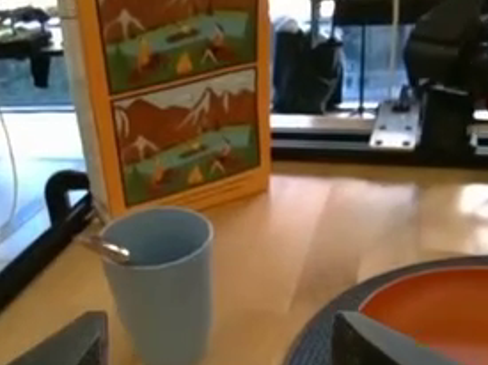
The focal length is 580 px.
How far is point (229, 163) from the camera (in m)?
0.628
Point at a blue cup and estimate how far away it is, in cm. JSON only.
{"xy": [169, 284], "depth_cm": 36.6}
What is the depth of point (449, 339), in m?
0.401
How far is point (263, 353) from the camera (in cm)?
42.8
